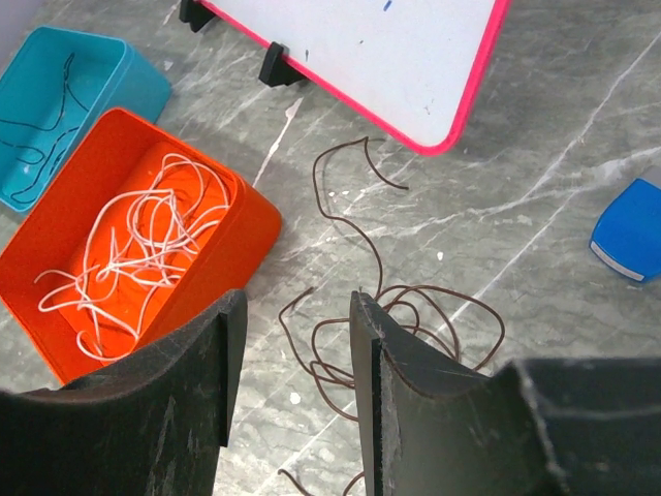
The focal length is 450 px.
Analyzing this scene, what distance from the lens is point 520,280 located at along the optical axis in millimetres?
266

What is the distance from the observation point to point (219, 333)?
10.9 centimetres

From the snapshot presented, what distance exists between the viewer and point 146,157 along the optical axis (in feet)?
1.36

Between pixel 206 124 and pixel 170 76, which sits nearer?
pixel 206 124

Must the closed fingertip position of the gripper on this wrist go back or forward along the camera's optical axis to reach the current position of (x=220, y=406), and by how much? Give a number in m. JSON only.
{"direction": "back", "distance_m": 0.041}

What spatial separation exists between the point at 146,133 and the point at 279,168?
13.7 centimetres

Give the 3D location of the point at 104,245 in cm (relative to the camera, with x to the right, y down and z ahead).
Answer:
(-20.6, -0.2, 40.0)

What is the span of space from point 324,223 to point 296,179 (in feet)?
0.16

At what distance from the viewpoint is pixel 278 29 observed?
344mm

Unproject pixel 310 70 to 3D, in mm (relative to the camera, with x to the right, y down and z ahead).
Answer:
(-15, -132, 331)

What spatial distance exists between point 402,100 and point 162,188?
234 mm

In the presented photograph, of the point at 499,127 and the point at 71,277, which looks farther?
the point at 71,277

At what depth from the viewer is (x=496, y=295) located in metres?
0.27

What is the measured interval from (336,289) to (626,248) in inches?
6.59

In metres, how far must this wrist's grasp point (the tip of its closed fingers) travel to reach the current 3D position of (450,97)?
0.16

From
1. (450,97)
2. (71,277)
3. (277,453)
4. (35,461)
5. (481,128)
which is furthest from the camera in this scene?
(71,277)

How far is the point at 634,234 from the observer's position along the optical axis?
0.767ft

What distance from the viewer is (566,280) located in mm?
257

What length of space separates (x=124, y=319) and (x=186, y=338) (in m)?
0.30

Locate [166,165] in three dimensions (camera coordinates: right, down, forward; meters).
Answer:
(-0.146, -0.073, 0.393)

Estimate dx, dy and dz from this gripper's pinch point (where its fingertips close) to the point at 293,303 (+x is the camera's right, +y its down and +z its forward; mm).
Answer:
(-15, 21, 164)

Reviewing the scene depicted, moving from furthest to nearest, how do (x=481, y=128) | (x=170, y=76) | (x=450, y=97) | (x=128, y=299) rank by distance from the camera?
(x=170, y=76) > (x=128, y=299) > (x=481, y=128) > (x=450, y=97)

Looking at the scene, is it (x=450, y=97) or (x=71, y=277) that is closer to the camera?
(x=450, y=97)

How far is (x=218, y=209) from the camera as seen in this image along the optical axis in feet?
1.19

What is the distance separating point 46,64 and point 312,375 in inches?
18.91

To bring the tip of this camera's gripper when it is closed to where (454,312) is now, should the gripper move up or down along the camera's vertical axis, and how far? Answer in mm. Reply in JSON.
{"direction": "down", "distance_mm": 21}

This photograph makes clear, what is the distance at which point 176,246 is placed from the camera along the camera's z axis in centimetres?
36.2
